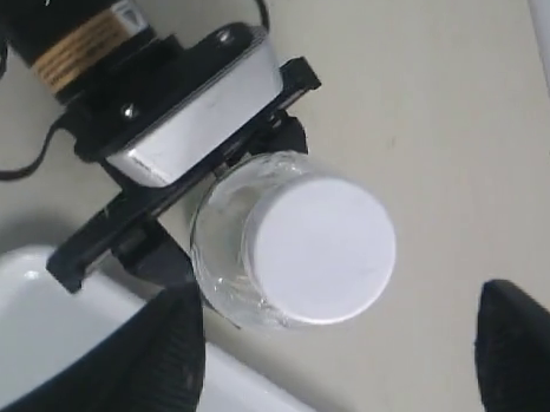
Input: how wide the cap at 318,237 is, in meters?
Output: 0.040 m wide.
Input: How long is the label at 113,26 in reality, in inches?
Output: Estimated 2.1 in.
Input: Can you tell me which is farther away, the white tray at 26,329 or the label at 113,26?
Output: The white tray, I'd say.
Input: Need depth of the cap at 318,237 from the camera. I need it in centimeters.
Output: Approximately 15.4 cm.
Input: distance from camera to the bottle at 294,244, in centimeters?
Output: Depth: 15.3 cm.
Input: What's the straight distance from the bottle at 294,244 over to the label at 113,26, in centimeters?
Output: Best guess: 16.4 cm.
